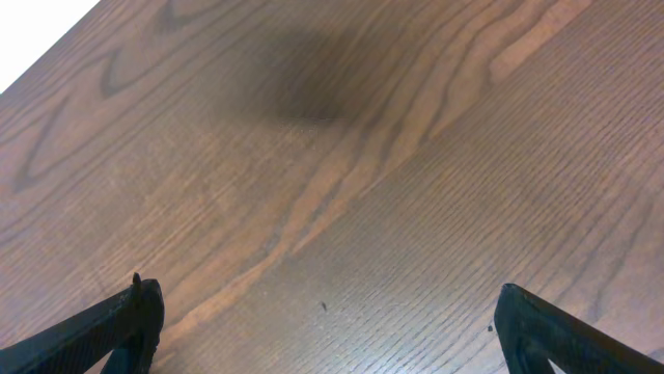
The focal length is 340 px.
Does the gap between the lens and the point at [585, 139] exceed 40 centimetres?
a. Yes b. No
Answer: b
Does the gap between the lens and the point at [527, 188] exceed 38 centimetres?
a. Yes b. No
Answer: b
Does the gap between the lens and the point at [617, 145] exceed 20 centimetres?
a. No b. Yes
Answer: b
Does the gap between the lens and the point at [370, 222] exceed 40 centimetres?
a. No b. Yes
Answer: a
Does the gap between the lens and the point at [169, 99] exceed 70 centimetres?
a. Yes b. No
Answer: b
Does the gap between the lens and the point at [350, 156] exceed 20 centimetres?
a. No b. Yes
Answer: b
